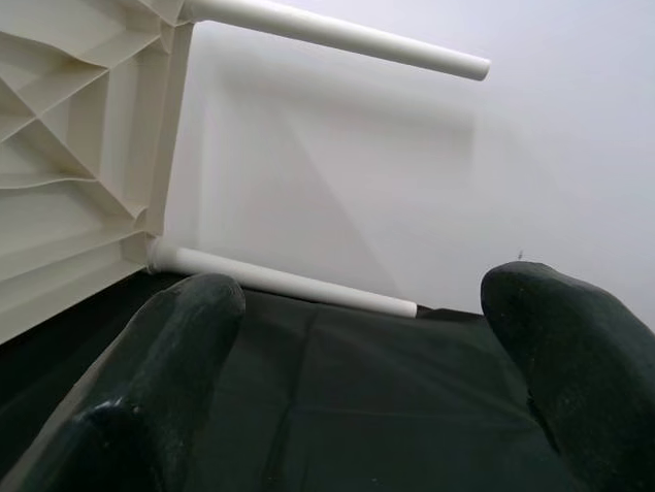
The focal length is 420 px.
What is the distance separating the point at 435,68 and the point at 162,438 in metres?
0.522

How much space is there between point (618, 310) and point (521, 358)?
0.024 meters

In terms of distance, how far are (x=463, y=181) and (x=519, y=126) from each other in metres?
0.099

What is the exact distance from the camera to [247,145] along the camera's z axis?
1.921 feet

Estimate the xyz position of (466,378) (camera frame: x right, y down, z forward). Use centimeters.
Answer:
(12.9, 12.2, 38.3)

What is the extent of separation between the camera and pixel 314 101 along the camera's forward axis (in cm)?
56.3

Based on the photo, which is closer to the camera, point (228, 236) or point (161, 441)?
point (161, 441)

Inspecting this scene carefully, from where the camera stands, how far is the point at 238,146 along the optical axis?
0.586 meters

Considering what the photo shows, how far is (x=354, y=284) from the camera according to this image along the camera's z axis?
61.1cm

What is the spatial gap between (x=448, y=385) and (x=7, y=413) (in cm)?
32.0

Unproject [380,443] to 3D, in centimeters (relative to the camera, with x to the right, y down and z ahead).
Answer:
(3.5, 13.0, 27.3)

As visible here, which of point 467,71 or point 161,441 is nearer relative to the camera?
point 161,441

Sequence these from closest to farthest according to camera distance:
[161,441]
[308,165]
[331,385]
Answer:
[161,441] < [331,385] < [308,165]

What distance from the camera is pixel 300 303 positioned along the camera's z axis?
20.53 inches

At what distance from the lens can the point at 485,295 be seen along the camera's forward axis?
0.328 feet

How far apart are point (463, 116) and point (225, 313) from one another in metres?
0.540

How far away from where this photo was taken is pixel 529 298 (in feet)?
0.279

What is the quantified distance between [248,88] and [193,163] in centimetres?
13.3

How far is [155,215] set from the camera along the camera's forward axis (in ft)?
1.876

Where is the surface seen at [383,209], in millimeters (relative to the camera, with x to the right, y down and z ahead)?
(80, -53, 598)

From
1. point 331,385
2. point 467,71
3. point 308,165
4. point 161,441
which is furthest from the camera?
point 308,165

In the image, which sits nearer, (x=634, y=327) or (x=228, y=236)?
(x=634, y=327)

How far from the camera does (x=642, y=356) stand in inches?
2.41
